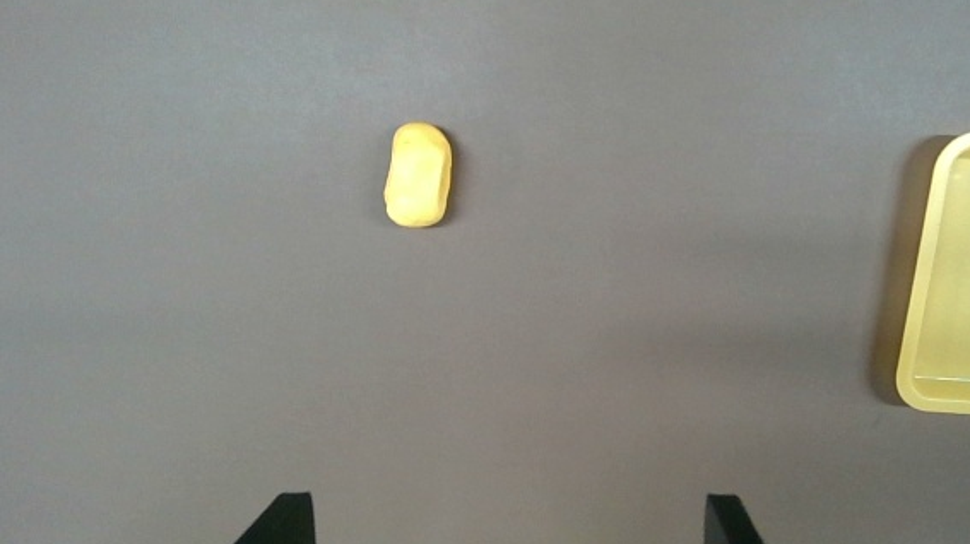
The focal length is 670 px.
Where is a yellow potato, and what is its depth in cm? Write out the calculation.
Location: (416, 190)
Edges: (410, 226), (428, 123)
Apparent span = √((428 - 410)² + (226 - 123)²) = 105 px
Real span ≈ 9.1 cm
Depth = focal length × real span / apparent span = 670 × 9.1 / 105 = 58.1 cm
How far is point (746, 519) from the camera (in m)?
0.137
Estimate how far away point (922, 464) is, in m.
0.661
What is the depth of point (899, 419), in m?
0.653
